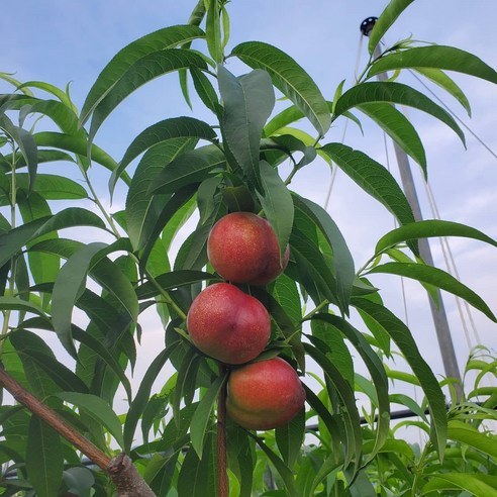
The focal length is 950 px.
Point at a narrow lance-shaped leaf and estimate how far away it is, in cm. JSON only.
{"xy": [415, 366], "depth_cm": 80.8}
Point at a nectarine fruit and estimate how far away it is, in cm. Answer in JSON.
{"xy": [228, 323], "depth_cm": 70.4}
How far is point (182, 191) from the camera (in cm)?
77.8
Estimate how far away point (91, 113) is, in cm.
76.0
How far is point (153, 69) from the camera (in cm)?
76.1
